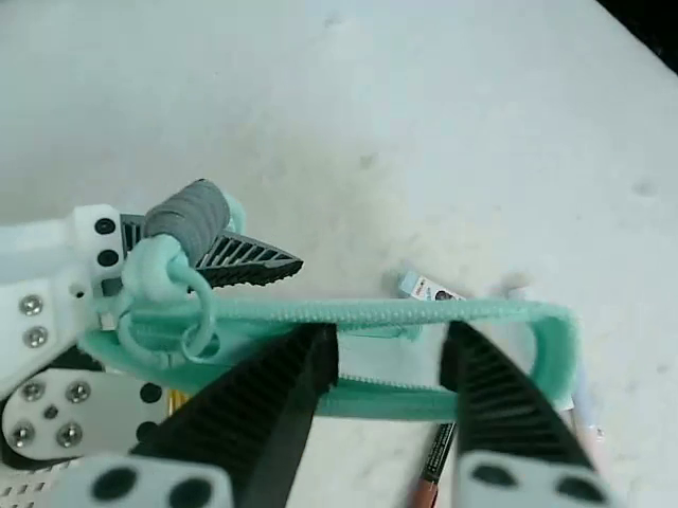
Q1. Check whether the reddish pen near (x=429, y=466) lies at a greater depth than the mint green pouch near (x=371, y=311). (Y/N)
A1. Y

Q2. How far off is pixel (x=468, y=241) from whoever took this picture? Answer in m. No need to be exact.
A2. The z-distance from the camera to pixel (x=468, y=241) is 0.31 meters.

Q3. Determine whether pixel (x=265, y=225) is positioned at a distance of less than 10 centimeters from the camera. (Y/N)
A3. N

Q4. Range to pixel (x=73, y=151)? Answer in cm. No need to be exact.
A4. From where the picture was taken, pixel (x=73, y=151) is about 29 centimeters away.

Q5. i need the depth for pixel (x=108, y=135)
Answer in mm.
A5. Pixel (x=108, y=135) lies at roughly 293 millimeters from the camera.

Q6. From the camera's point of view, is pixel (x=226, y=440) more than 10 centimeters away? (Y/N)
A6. N

